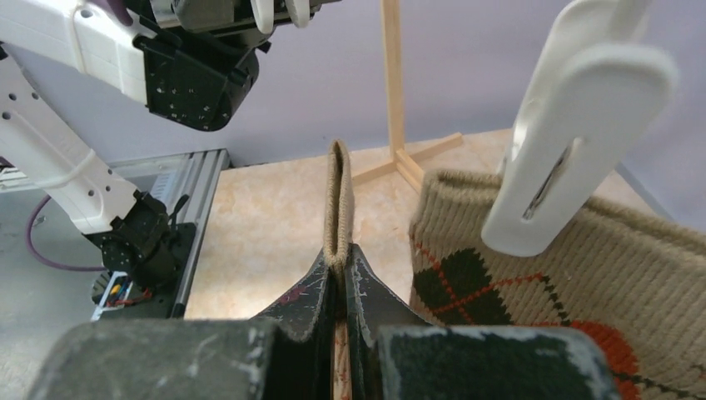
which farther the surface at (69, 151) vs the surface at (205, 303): The surface at (205, 303).
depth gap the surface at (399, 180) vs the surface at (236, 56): 38.9 cm.
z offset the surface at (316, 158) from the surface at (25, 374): 25.7 cm.
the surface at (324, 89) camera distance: 68.7 cm.
